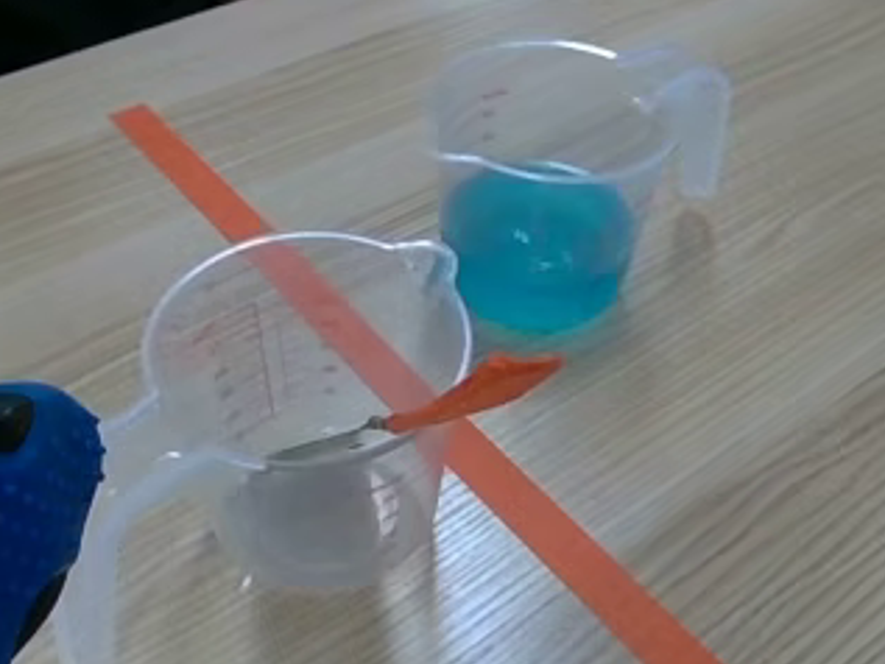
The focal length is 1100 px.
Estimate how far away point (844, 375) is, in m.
0.437
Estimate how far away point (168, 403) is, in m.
0.307
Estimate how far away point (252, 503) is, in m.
0.311
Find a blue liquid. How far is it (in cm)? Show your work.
Pixel: (540, 249)
Opposite edges: (447, 245), (627, 265)
Span in the image = √((627 - 447)² + (265 - 245)²) = 181 px
Real span ≈ 7.0 cm
Distance = focal length · real span / span in the image = 1100 · 7.0 / 181 = 42.5 cm
